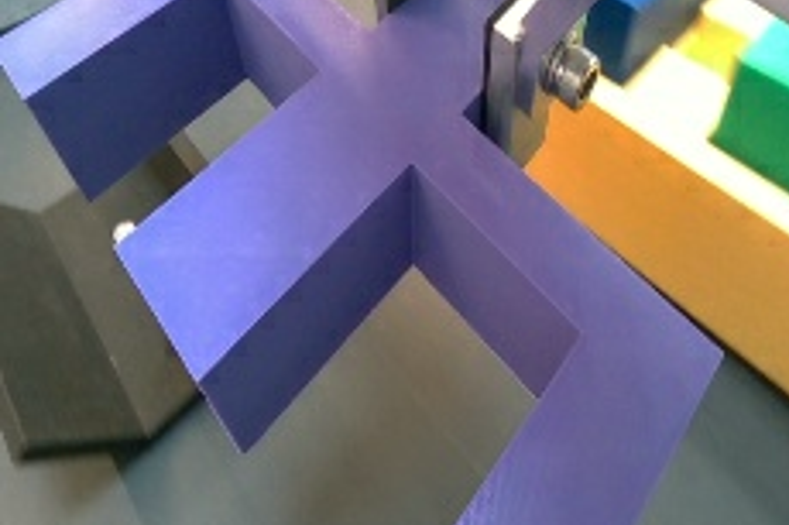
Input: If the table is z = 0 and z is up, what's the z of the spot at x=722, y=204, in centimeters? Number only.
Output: 4.9
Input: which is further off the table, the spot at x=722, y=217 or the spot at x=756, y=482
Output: spot at x=722, y=217
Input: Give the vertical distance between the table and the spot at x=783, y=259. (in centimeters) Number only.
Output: 4.6
